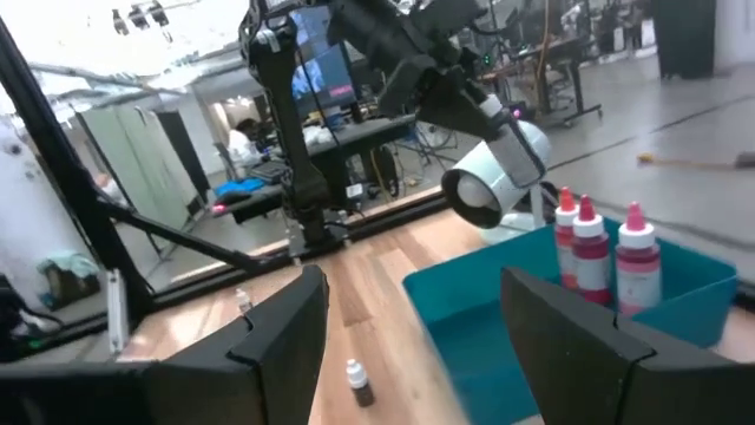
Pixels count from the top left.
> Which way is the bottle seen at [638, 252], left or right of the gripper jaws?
right
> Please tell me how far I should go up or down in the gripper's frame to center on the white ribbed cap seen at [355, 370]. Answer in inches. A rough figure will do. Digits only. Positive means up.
-8
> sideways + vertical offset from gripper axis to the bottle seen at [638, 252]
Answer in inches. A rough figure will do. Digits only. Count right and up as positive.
[9, -4]
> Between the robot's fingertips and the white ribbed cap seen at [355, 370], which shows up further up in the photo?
the robot's fingertips
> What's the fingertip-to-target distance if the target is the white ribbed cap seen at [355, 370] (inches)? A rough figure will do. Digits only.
11
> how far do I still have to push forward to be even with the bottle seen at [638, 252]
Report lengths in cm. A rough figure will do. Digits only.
21
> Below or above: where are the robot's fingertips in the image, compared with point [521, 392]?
above
